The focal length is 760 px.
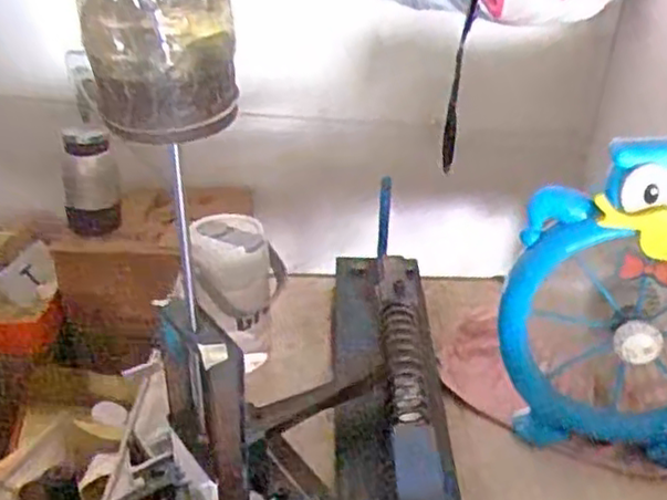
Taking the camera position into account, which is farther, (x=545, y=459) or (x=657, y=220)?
(x=545, y=459)

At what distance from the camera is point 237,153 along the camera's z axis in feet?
4.169

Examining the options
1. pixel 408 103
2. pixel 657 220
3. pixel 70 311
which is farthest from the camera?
pixel 70 311

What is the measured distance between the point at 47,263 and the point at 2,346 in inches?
6.63

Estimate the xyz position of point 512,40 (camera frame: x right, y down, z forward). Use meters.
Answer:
(0.239, -0.280, 0.997)

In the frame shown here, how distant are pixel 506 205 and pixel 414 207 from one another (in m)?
0.167

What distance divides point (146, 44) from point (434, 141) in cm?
91.1

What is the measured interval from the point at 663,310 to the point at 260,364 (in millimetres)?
420

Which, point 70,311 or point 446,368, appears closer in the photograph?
point 446,368

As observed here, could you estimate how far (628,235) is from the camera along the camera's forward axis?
1.987 ft

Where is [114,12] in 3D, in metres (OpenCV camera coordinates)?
(-0.082, -0.089, 0.289)

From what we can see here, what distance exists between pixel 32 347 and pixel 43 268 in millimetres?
172

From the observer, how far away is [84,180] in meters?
1.234

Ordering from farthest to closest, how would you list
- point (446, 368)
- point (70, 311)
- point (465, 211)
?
point (465, 211), point (70, 311), point (446, 368)

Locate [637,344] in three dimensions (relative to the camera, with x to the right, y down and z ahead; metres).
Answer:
(0.255, 0.079, 0.622)

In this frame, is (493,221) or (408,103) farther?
(493,221)

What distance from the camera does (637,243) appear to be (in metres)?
0.611

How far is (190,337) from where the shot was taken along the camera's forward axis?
41.3cm

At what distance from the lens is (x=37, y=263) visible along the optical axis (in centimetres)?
128.8

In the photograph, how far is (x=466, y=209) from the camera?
1.352 metres

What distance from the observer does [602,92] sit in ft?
3.782

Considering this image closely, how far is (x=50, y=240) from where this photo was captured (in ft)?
4.189

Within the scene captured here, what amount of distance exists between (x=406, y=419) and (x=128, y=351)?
706mm
